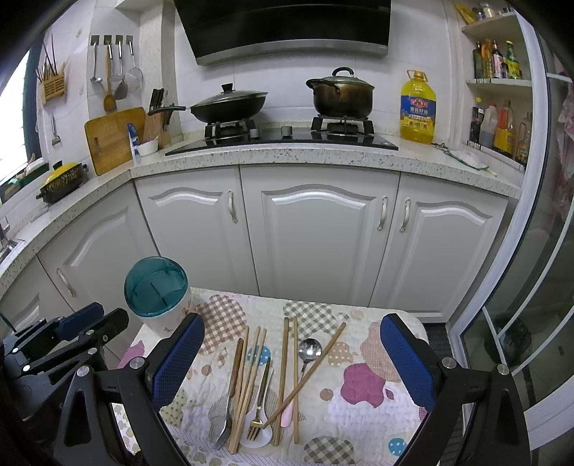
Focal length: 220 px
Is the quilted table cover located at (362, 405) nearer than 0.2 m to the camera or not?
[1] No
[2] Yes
1
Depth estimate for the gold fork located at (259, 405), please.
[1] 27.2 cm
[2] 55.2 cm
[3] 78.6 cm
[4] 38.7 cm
1
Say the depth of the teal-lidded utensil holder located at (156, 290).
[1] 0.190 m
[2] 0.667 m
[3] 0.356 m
3
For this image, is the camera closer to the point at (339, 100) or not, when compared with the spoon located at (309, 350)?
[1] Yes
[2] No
2
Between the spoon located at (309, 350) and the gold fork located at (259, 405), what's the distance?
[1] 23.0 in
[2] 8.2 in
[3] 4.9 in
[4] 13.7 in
3
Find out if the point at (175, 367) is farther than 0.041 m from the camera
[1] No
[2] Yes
2
